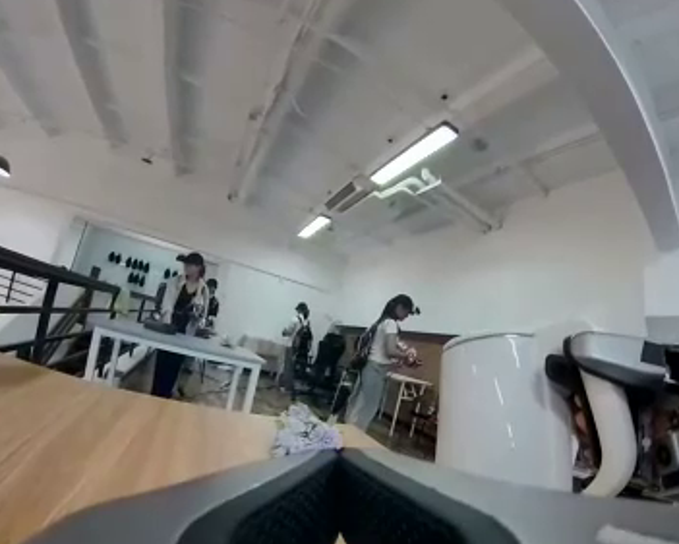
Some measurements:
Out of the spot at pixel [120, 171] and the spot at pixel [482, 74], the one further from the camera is the spot at pixel [120, 171].
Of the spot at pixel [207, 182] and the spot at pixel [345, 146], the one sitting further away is the spot at pixel [207, 182].
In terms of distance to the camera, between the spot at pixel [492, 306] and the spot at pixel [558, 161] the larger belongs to the spot at pixel [492, 306].
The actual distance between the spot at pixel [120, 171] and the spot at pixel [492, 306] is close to 7.14 metres.
